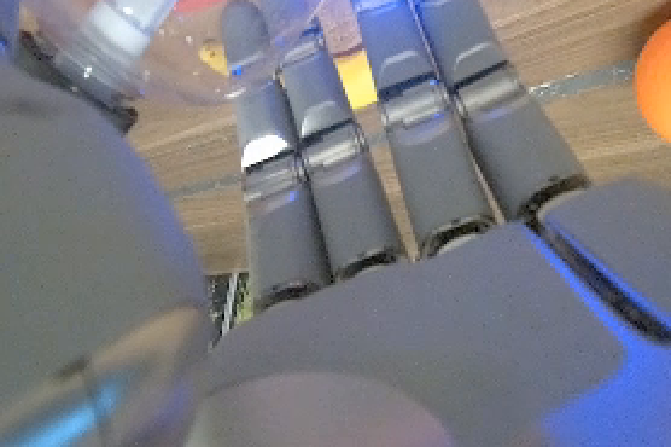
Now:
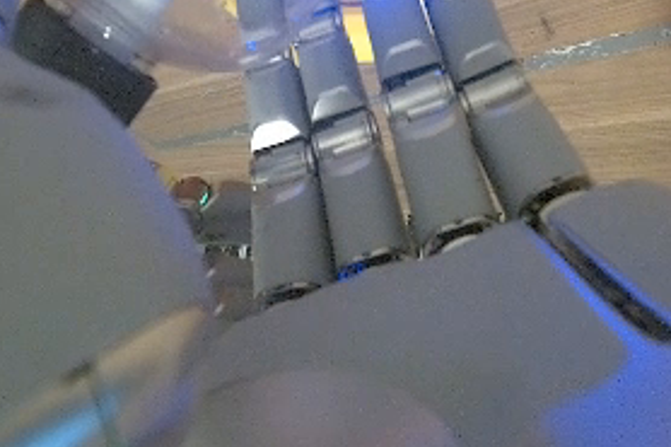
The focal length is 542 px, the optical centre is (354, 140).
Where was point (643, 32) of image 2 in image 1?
[594, 73]
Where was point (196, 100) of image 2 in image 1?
[177, 155]
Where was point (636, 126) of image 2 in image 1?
[600, 161]
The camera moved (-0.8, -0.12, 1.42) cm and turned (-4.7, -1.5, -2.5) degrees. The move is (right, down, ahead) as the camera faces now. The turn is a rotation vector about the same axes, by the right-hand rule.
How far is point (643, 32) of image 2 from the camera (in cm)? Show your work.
Same point in image 1: (594, 73)
Lens distortion: small, but non-square pixels can throw off triangulation
Depth ≈ 34.2 cm
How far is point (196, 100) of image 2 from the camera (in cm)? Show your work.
Same point in image 1: (177, 155)
Lens distortion: small
Without the rotation = (177, 155) rotated by (4.7, 1.5, 2.5) degrees = (193, 103)
Disparity in x = 193 - 196 = -3 px, too small to triangulate
Depth ≈ 58.3 cm
